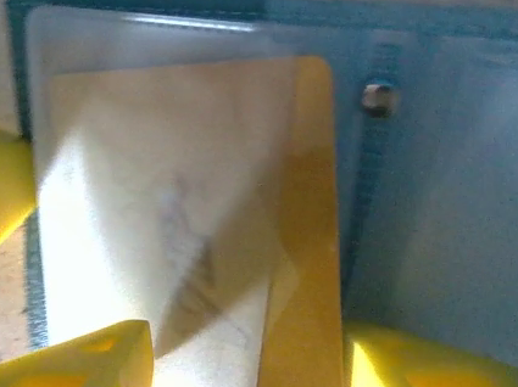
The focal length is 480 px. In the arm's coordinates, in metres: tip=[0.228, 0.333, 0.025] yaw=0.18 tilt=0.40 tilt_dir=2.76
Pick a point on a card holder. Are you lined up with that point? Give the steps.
Card holder: pixel (501, 236)
Where the gripper would land: (249, 329)
Error right in the picture ≈ 0.045 m
Error up in the picture ≈ 0.023 m
Picture right, in the arm's axes = (cos(yaw), sin(yaw)) = (cos(0.18), sin(0.18)) = (0.984, 0.179)
Picture up, in the arm's axes = (-sin(yaw), cos(yaw)) = (-0.179, 0.984)
Move = error right · picture right + error up · picture up = 0.045 · (0.984, 0.179) + 0.023 · (-0.179, 0.984) = (0.040, 0.031) m
Target = tip + move = (0.228, 0.333) + (0.040, 0.031) = (0.268, 0.364) m
Length of the move = √(0.040² + 0.031²) = 0.051 m
Lined up (within 0.02 m)? 0.051 ≥ 0.02, so no
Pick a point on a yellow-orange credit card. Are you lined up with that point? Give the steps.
Yellow-orange credit card: pixel (312, 212)
Where the gripper would land: (249, 329)
Error right in the picture ≈ 0.013 m
Error up in the picture ≈ 0.026 m
Picture right, in the arm's axes = (cos(yaw), sin(yaw)) = (cos(0.18), sin(0.18)) = (0.984, 0.179)
Picture up, in the arm's axes = (-sin(yaw), cos(yaw)) = (-0.179, 0.984)
Move = error right · picture right + error up · picture up = 0.013 · (0.984, 0.179) + 0.026 · (-0.179, 0.984) = (0.008, 0.028) m
Target = tip + move = (0.228, 0.333) + (0.008, 0.028) = (0.236, 0.361) m
Length of the move = √(0.008² + 0.028²) = 0.029 m
Lined up (within 0.02 m)? 0.029 ≥ 0.02, so no
